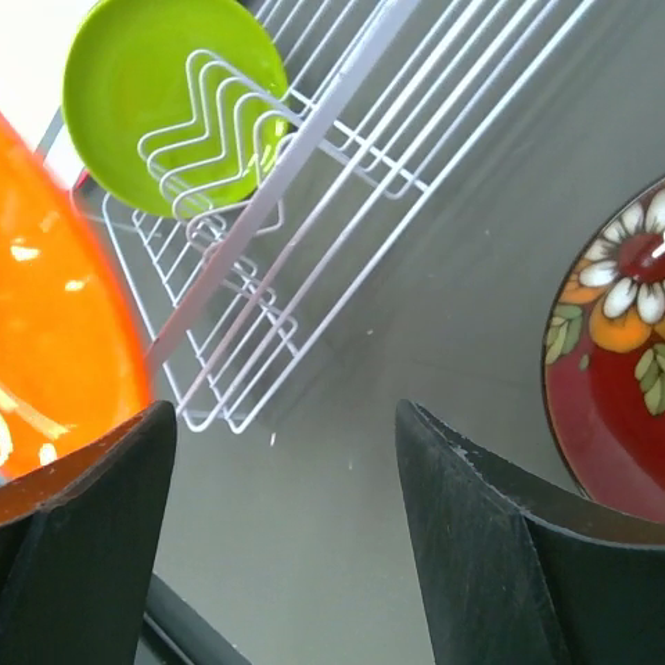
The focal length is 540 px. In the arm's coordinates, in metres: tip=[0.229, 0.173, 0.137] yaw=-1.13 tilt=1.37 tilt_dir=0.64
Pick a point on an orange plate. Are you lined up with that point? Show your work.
Orange plate: at (28, 363)
Where the gripper would land if lowered vertically: (487, 471)
Offset right in the picture ≈ -0.085 m
Offset up in the picture ≈ 0.024 m
Picture right, in the arm's axes = (cos(yaw), sin(yaw)) = (cos(-1.13), sin(-1.13)) = (0.427, -0.904)
Picture up, in the arm's axes = (-sin(yaw), cos(yaw)) = (0.904, 0.427)
Move = offset right × picture right + offset up × picture up = -0.085 × (0.427, -0.904) + 0.024 × (0.904, 0.427) = (-0.015, 0.087) m
New position = tip + move = (0.229, 0.173) + (-0.015, 0.087) = (0.214, 0.260) m
Distance to move = √((-0.015)² + 0.087²) = 0.088 m
Lined up (within 0.02 m)? 0.088 ≥ 0.02, so no
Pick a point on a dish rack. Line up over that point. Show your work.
Dish rack: at (265, 304)
Where the gripper would land if lowered vertically: (487, 471)
Offset right in the picture ≈ -0.130 m
Offset up in the picture ≈ 0.122 m
Picture right, in the arm's axes = (cos(yaw), sin(yaw)) = (cos(-1.13), sin(-1.13)) = (0.427, -0.904)
Picture up, in the arm's axes = (-sin(yaw), cos(yaw)) = (0.904, 0.427)
Move = offset right × picture right + offset up × picture up = -0.130 × (0.427, -0.904) + 0.122 × (0.904, 0.427) = (0.055, 0.170) m
New position = tip + move = (0.229, 0.173) + (0.055, 0.170) = (0.284, 0.343) m
Distance to move = √(0.055² + 0.170²) = 0.179 m
Lined up already (within 0.02 m)? 0.179 ≥ 0.02, so no
